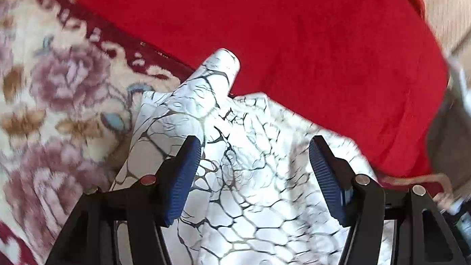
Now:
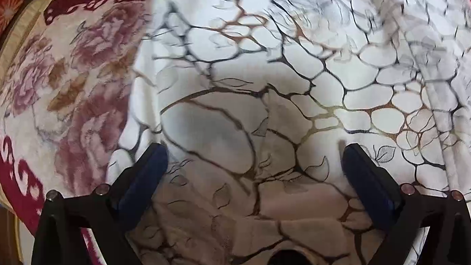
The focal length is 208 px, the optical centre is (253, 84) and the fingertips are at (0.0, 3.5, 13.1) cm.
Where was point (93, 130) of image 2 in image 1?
[48, 183]
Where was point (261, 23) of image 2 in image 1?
[213, 170]
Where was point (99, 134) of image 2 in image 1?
[56, 193]
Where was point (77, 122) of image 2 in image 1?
[30, 162]
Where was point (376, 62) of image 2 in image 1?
[283, 214]
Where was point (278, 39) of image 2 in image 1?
[220, 185]
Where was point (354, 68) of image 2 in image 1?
[265, 215]
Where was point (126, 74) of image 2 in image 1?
[86, 147]
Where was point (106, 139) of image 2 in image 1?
[64, 202]
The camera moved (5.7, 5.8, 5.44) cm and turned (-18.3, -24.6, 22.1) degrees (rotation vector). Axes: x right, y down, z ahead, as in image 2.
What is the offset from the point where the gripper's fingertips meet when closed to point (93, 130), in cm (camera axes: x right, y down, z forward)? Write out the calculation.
In image 1: (48, 183)
Lens distortion: too large to triangulate
Depth by eye ~ 14.3 cm
Right of the camera ~ -14.4 cm
Down from the camera ~ 4.1 cm
From the fingertips = (right, down, depth) - fingertips = (-14.4, 4.1, 14.3) - (0.0, 3.5, 13.1) = (-14.4, 0.6, 1.2) cm
Would the fingertips close on that exact spot? no
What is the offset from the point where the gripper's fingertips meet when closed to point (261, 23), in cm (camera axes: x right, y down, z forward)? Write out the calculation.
In image 1: (213, 170)
Lens distortion: too large to triangulate
Depth by eye ~ 15.1 cm
Right of the camera ~ 0.7 cm
Down from the camera ~ -4.6 cm
From the fingertips = (right, down, depth) - fingertips = (0.7, -4.6, 15.1) - (0.0, 3.5, 13.1) = (0.7, -8.1, 2.0) cm
Would the fingertips close on that exact spot? no
